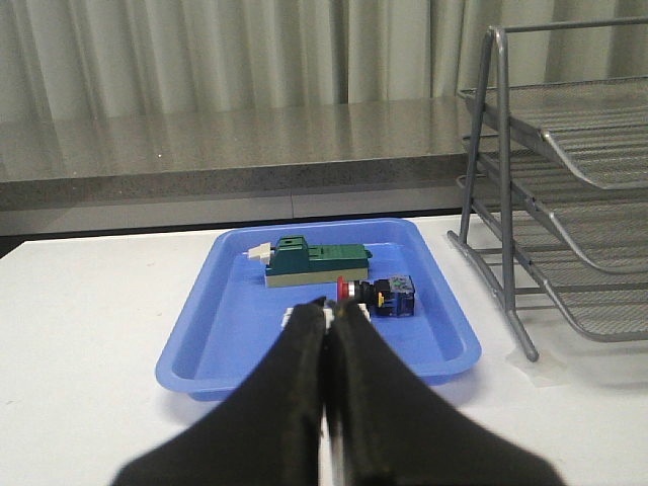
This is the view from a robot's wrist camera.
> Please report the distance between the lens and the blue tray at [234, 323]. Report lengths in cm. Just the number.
50.7
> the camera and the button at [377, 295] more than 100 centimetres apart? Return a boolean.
false
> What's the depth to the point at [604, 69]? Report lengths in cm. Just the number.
121.4
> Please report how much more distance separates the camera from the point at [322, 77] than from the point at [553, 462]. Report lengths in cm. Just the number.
88.3
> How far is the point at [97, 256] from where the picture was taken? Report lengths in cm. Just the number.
69.6
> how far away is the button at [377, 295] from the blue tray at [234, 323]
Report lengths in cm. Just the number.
14.8
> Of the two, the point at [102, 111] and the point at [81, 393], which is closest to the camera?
point at [81, 393]
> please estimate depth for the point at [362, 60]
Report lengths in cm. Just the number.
121.0
